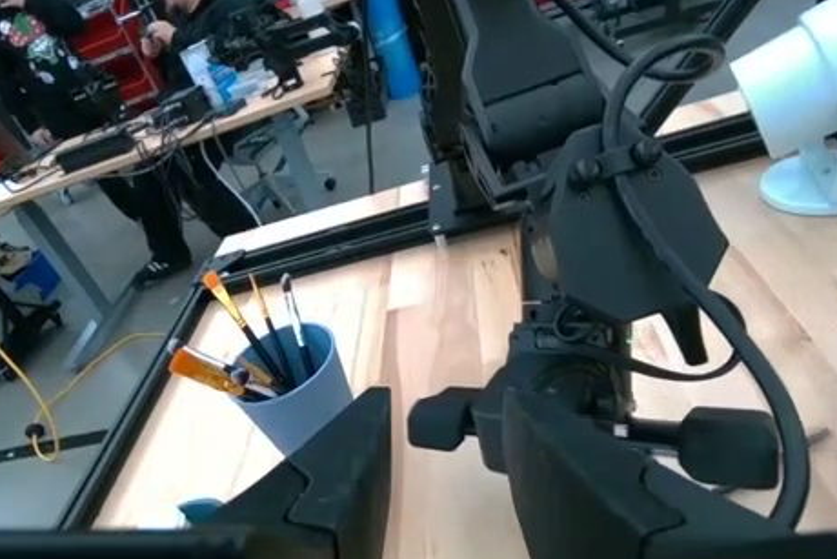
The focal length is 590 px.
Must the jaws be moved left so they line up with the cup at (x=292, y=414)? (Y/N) Y
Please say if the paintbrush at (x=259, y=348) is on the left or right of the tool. left
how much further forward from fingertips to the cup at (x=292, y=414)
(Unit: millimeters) 238 millimeters
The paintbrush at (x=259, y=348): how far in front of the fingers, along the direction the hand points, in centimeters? 28.5 centimeters
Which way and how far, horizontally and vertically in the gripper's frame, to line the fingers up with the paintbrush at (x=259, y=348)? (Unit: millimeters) left 107 millimeters, down 107 millimeters
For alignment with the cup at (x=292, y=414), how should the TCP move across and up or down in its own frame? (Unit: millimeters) left 78 millimeters, down 133 millimeters
